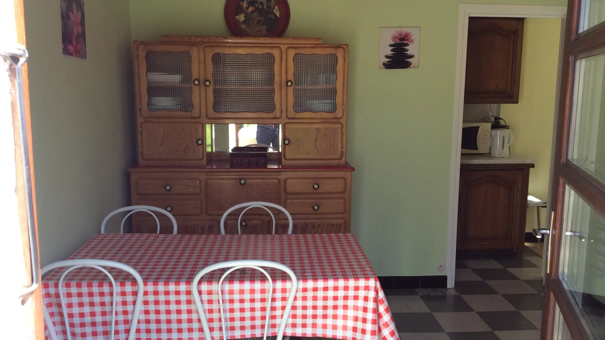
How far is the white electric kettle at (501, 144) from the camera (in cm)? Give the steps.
Edge pixels: (501, 128), (501, 157)
Real size ≈ 25.8 cm
Apparent size = 157 − 128 = 29 px
Focal length ≈ 440 px
Distance from the camera = focal length × real size ÷ apparent size = 440 × 25.8 ÷ 29 = 391.4 cm
